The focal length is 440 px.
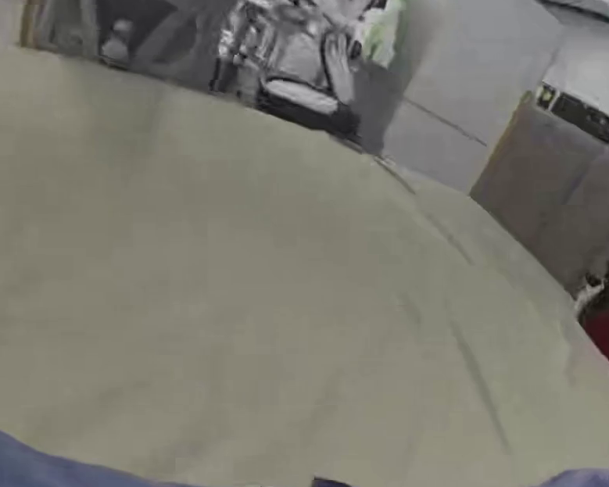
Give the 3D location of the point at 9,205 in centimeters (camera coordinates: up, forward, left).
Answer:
(3.9, 32.2, 24.7)

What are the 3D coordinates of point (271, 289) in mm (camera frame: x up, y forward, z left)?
(-41, 392, 29)

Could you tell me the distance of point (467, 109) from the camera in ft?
10.587

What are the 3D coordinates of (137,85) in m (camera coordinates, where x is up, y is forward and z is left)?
(0.322, 0.813, 0.320)

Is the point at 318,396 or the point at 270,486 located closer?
the point at 270,486

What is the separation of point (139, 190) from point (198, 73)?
28.47 inches

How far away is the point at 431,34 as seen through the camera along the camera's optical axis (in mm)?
2972

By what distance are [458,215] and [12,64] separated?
0.983 m

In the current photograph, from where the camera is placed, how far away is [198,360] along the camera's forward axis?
0.278 meters

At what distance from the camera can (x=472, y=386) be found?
411 millimetres

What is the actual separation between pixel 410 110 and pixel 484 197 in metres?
2.103

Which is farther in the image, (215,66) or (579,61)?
(579,61)

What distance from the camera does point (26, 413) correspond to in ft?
0.608

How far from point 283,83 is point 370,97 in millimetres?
912

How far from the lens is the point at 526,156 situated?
45.75 inches

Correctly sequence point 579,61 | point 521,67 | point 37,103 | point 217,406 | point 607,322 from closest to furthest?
point 217,406, point 37,103, point 607,322, point 521,67, point 579,61

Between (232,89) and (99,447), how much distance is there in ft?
12.149

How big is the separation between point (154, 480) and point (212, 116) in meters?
0.731

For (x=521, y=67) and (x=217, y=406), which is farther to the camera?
(x=521, y=67)

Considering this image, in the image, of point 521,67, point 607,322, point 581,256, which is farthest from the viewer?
point 521,67

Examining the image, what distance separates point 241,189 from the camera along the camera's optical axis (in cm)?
56.4

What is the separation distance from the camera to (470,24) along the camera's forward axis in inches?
113.37

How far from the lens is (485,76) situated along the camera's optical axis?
309.9 centimetres
